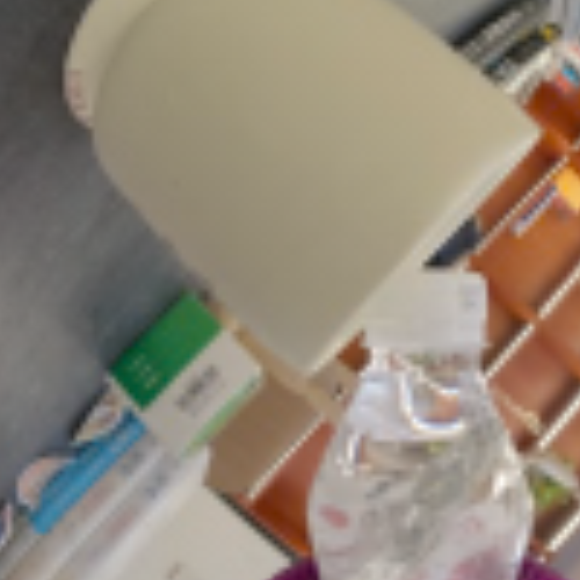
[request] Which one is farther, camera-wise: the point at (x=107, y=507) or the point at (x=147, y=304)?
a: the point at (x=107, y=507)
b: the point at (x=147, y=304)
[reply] a
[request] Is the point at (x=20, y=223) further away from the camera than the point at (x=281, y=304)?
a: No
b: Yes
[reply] b
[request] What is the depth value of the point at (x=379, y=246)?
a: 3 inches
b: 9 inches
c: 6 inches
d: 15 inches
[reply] a
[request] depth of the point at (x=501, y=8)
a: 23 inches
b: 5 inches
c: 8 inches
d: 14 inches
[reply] d
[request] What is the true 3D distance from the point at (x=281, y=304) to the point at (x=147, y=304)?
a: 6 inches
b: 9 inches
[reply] b
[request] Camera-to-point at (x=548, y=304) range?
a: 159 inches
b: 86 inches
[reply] b
